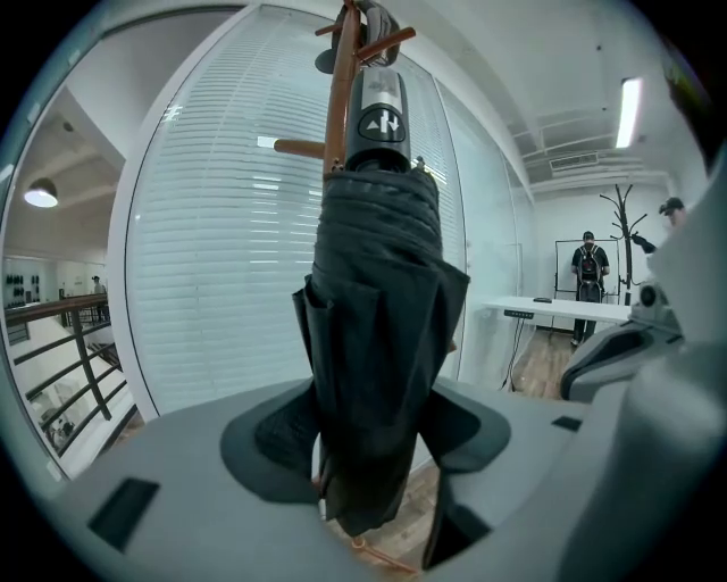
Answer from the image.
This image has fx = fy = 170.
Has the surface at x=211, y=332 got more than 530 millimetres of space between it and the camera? No
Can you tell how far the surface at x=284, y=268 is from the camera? Around 333 millimetres
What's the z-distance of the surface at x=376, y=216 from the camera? Around 65 millimetres
